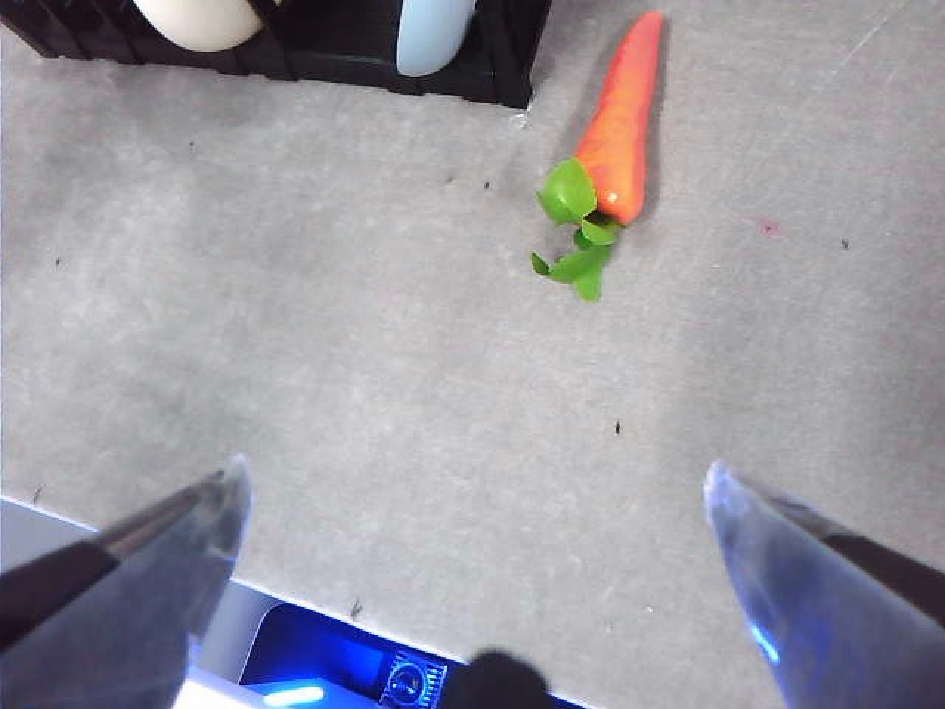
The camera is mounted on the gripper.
Sideways distance, fingertips to the rack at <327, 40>? Measure in cm. Roughly is fine.
left by 10cm
how much to move the arm left or right and up or down so it lines up with the carrot at <612, 151>
Measure in cm. Roughly is fine.
right by 7cm, up by 4cm
wrist cam: the rack above or below the jaws' center line, how far
Measure in cm. Roughly is fine.
up by 10cm
How much approach distance remains between the fingertips and the carrot at <612, 151>? Measure in cm. Roughly is fine.
approx. 25cm
